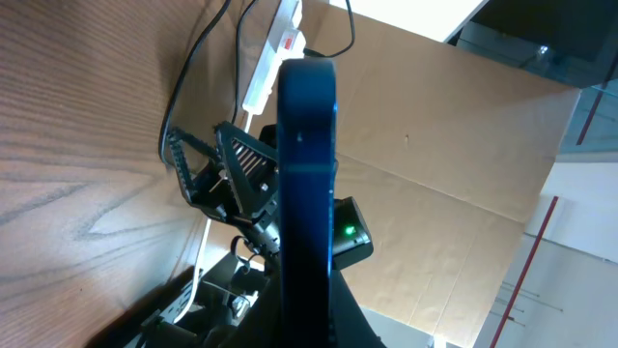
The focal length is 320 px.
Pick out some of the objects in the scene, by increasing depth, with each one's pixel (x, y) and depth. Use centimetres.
white power strip: [284, 41], 50.5 cm
brown cardboard sheet: [446, 154], 92.4 cm

